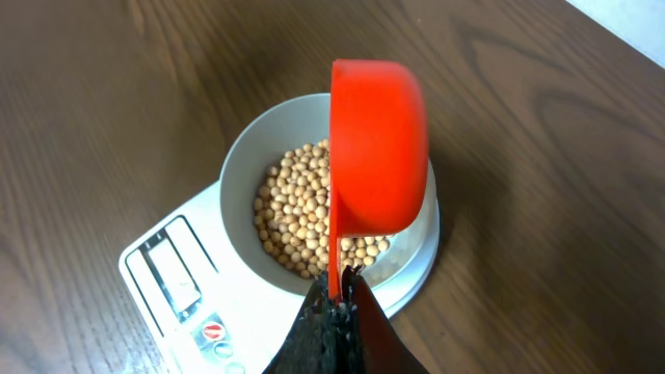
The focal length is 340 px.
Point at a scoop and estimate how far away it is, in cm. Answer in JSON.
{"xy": [379, 150], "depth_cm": 9.3}
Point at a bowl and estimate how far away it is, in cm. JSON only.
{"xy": [292, 125], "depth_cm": 21.8}
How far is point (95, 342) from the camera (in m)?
0.244
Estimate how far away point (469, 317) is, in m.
0.239
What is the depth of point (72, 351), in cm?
24.3
